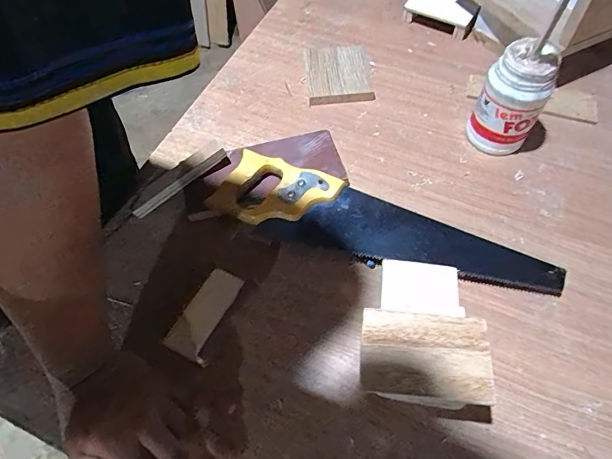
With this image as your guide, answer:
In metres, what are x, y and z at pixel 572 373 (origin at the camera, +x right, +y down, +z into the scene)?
(0.275, 0.149, 0.435)

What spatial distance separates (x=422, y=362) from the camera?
384 mm

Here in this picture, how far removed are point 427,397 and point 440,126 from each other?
37.5cm

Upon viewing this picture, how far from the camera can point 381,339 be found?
0.398m

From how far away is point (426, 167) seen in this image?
568 mm

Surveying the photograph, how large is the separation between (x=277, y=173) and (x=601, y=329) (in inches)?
16.05

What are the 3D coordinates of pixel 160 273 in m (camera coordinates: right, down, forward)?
(-0.182, 0.054, 0.525)

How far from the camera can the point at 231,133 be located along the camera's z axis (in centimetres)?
60.5

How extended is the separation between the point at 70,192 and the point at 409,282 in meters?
0.320

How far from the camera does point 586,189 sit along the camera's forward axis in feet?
1.827

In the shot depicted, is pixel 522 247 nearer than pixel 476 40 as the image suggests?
Yes

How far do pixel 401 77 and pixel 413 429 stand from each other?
50.8 centimetres

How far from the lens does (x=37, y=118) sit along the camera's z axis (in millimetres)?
203

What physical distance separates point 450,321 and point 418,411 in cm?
9.8

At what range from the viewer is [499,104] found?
1.659 feet

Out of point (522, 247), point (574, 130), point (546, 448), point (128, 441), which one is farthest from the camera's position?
point (574, 130)

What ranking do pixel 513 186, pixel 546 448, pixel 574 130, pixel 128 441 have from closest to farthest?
1. pixel 128 441
2. pixel 546 448
3. pixel 513 186
4. pixel 574 130

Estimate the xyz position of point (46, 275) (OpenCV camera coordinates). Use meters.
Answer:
(-0.175, 0.031, 0.285)

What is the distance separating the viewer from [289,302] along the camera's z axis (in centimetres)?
47.7

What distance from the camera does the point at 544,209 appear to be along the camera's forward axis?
1.776ft

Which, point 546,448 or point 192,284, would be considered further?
point 192,284

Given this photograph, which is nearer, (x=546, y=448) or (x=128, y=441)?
(x=128, y=441)

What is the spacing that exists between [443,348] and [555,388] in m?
0.142
